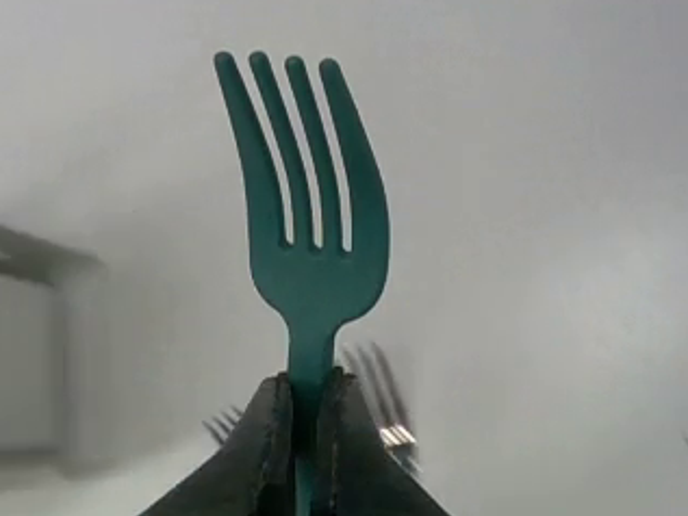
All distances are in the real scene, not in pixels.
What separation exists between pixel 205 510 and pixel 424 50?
34.0 centimetres

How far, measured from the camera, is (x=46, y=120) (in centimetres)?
45.0

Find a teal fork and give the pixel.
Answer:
[302,185]

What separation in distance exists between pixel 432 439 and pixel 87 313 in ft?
0.598

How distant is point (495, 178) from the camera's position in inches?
15.06

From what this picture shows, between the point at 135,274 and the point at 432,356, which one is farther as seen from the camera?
the point at 135,274

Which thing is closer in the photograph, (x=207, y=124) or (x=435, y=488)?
(x=435, y=488)

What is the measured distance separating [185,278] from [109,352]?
5.3 centimetres

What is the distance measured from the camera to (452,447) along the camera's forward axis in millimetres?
370

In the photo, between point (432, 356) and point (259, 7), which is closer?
point (432, 356)

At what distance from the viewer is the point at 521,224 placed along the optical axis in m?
0.376

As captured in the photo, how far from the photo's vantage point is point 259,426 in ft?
0.380

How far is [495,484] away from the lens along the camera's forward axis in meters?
0.363

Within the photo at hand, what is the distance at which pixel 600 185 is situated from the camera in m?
0.370

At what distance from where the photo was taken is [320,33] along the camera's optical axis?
0.416 meters

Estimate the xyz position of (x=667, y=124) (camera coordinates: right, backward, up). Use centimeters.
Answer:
(13.8, -36.6, 5.7)

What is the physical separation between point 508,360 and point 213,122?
0.601 feet

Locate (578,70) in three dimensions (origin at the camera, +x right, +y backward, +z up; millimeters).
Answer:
(103, -380, 82)
